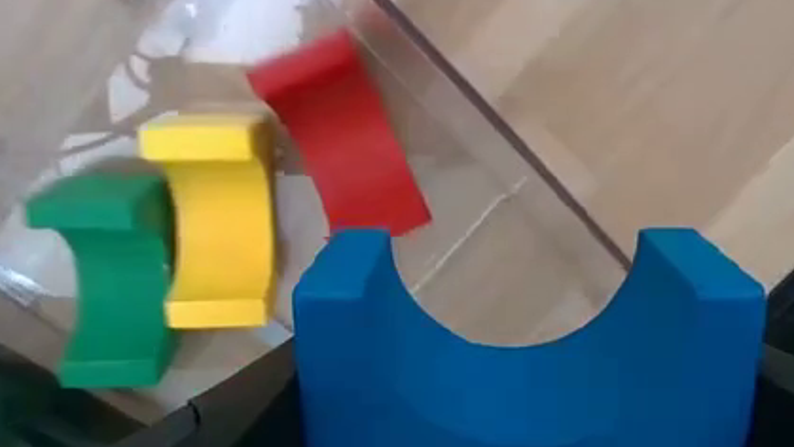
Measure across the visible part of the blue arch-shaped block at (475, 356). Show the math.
Actual size ≈ 6.0 cm
Endpoints: (296, 356), (760, 356)
Apparent size = 760 - 296 = 464 px
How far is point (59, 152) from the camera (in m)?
0.20
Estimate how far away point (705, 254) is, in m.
0.09
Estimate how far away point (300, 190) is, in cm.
21.2
